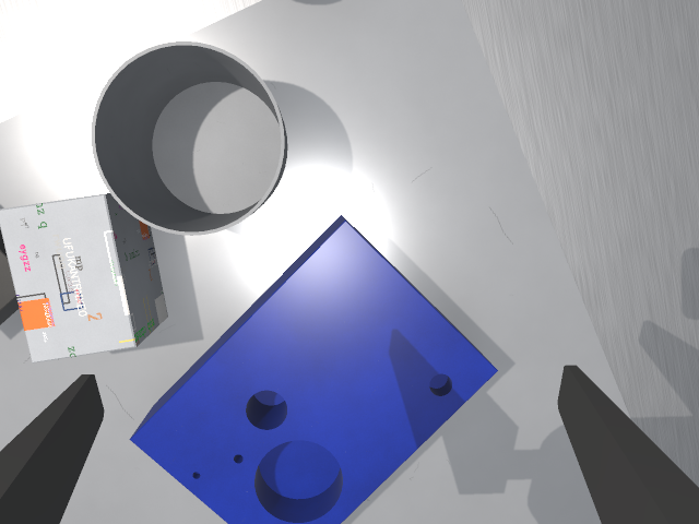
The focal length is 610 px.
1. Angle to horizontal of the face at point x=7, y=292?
0 degrees
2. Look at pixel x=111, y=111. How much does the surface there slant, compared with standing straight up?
1 degree
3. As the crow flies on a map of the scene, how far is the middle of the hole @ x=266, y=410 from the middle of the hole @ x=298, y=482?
0.050 metres
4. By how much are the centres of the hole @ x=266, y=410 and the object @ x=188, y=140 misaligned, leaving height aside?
0.160 metres
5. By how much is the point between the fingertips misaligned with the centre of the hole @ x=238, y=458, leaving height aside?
0.130 metres
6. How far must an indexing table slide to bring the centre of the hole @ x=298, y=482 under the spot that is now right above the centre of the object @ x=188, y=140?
0.210 metres
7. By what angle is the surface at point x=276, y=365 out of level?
0 degrees
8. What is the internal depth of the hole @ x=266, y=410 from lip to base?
0.039 metres
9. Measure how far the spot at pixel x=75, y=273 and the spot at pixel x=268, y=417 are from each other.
0.145 metres
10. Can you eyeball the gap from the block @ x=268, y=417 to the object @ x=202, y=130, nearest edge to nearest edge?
0.040 metres
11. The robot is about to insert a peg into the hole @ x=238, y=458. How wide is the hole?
0.006 metres
